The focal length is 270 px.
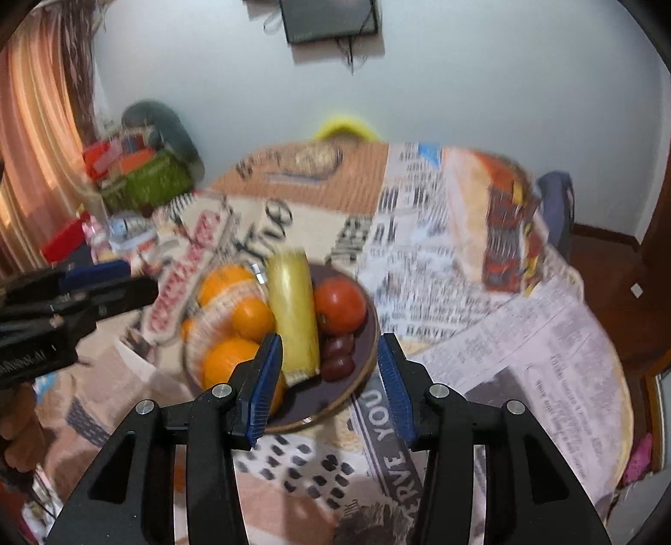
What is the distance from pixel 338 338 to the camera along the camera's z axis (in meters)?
0.217

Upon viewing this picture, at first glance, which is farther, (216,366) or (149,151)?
(149,151)

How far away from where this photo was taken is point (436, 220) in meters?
0.357

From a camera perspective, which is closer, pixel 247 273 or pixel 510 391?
pixel 510 391

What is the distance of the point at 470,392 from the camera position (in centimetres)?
18.3

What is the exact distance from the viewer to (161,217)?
848mm

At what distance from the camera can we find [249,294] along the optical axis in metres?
0.219

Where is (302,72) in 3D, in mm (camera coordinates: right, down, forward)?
(-144, -926, 971)

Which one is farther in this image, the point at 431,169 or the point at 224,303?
the point at 431,169

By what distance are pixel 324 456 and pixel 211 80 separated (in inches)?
62.13

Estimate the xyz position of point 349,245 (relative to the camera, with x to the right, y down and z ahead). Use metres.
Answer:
(0.020, -0.039, 0.375)

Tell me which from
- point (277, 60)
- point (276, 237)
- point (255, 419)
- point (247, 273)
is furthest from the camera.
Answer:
point (277, 60)

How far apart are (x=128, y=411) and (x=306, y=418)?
201 mm

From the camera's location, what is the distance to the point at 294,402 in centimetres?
18.9

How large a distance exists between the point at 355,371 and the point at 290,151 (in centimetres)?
48.8

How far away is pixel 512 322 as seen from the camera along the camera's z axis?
22.0 centimetres

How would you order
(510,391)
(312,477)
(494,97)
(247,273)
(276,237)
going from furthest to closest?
(494,97), (276,237), (247,273), (510,391), (312,477)

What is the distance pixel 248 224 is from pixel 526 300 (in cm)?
41.8

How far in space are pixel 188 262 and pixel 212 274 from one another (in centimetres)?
14.0

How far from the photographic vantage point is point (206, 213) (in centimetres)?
43.3

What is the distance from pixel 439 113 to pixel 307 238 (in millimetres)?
1030

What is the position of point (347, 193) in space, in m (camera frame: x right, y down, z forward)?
(0.022, -0.140, 0.455)

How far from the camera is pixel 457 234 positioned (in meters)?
0.328
